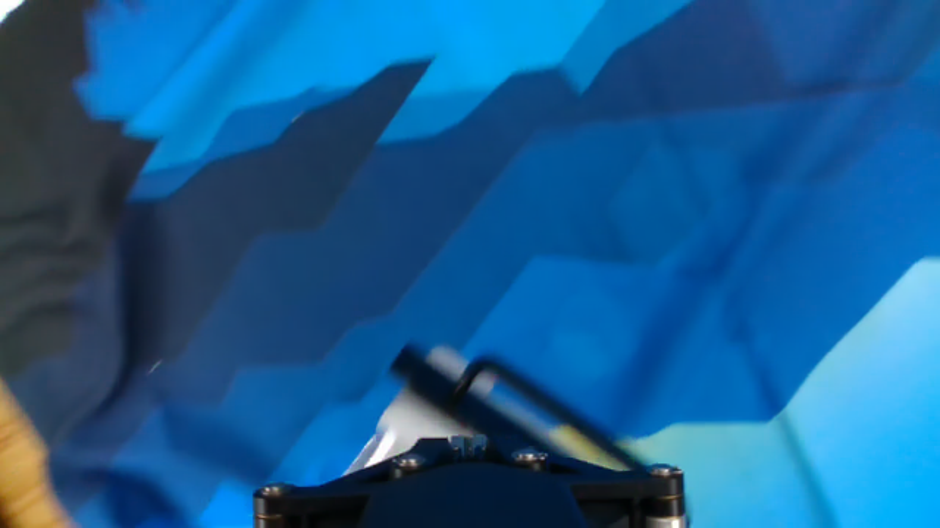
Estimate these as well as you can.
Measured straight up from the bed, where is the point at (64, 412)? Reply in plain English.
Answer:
Its height is 3.0 cm.
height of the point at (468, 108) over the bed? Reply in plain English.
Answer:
Its height is 0.0 cm.
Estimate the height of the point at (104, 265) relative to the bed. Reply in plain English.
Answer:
Its height is 2.1 cm.
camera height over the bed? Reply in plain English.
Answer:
The camera is at 45.7 cm.
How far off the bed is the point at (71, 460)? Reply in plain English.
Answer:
It's 4.2 cm up.
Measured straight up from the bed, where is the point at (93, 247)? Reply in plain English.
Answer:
It's 1.9 cm up.
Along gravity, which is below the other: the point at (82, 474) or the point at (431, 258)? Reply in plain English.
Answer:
It's the point at (431, 258).
